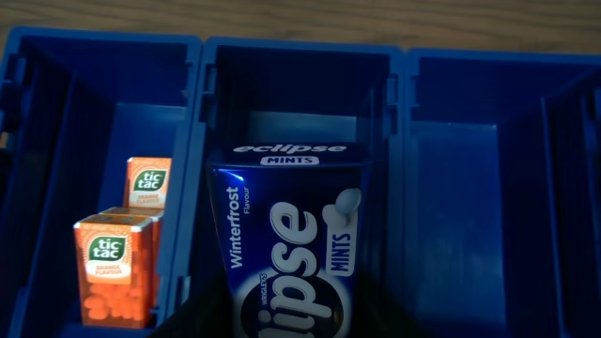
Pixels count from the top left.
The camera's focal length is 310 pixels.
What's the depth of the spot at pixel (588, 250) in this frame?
14.7 centimetres
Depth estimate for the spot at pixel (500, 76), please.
16.9 centimetres
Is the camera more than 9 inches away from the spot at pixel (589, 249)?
nope
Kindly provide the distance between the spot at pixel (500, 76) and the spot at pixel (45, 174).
25.0 centimetres
